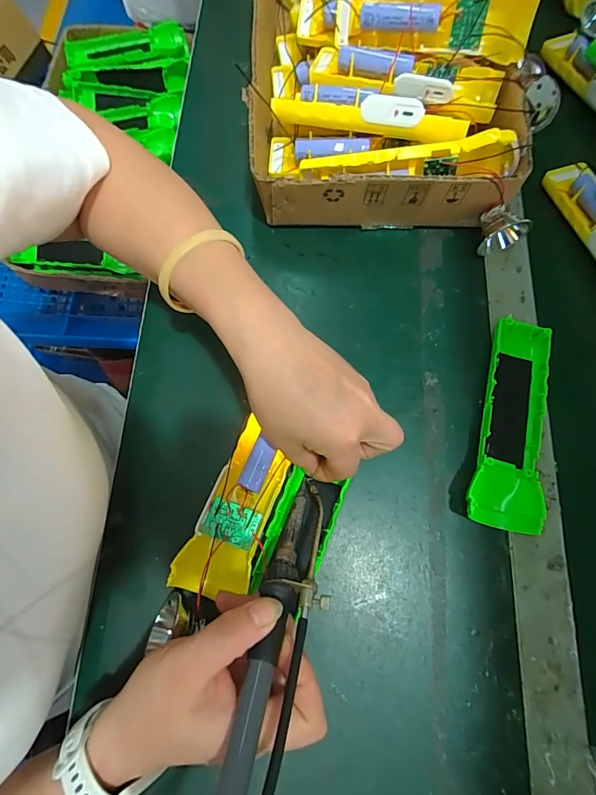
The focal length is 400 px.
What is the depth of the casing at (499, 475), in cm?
30.8
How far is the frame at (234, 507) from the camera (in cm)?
28.4
